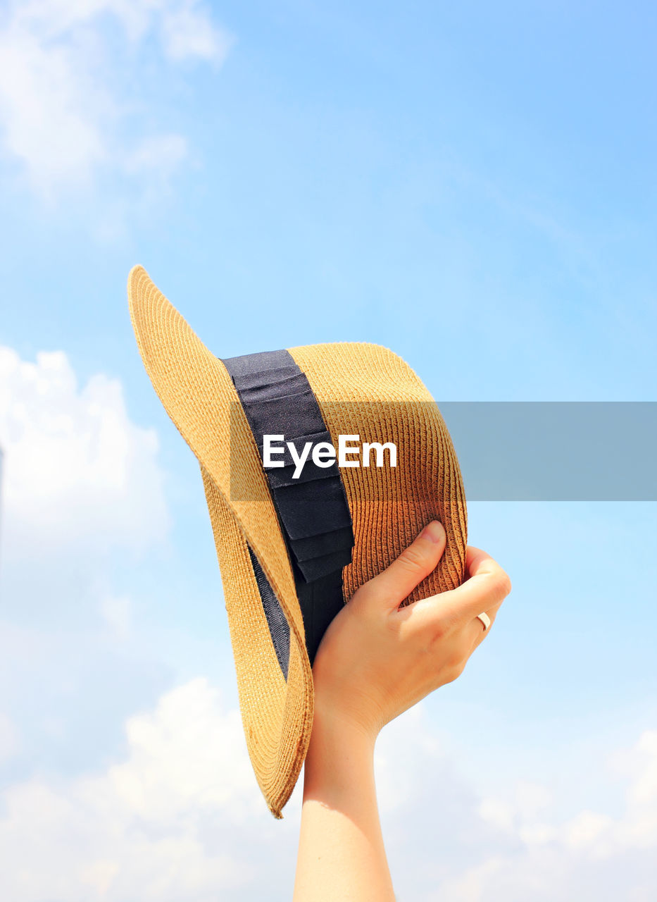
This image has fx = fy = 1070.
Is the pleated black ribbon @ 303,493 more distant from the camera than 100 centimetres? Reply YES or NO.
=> NO
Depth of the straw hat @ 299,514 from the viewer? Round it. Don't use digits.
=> Sixty-one centimetres
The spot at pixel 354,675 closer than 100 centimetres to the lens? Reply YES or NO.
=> YES
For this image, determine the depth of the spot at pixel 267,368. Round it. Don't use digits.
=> Sixty-five centimetres
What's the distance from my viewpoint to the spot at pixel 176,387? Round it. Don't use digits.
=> Sixty-one centimetres
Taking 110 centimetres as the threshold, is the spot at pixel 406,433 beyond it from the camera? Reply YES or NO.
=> NO
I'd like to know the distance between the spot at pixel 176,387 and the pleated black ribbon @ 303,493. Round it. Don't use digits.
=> Nine centimetres
